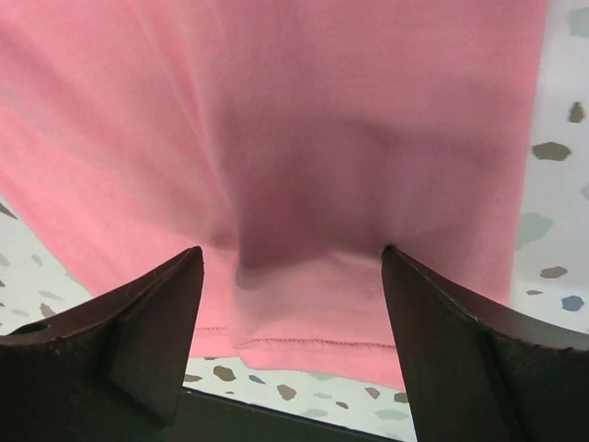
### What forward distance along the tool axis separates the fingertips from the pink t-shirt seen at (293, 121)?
About 0.5 inches.

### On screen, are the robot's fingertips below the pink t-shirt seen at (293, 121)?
Yes.

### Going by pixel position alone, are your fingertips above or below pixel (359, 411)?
Above.

